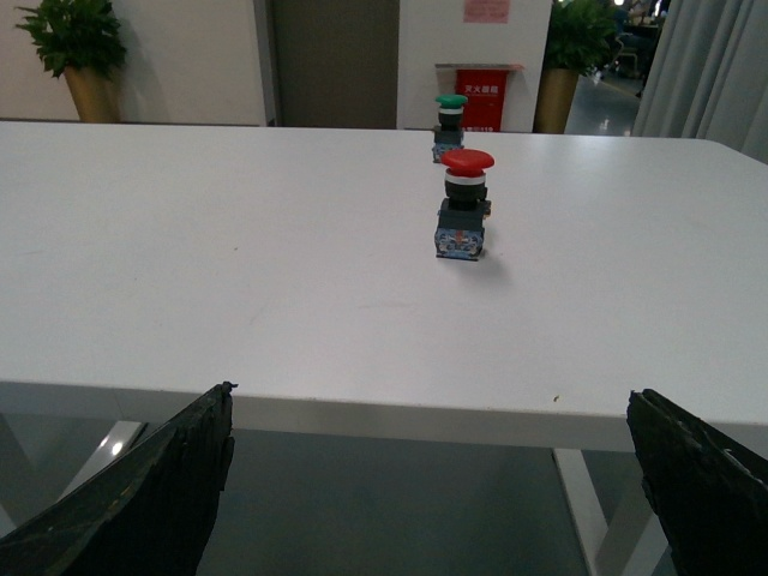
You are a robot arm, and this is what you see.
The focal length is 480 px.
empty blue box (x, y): Can't see any empty blue box.
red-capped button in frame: Yes.
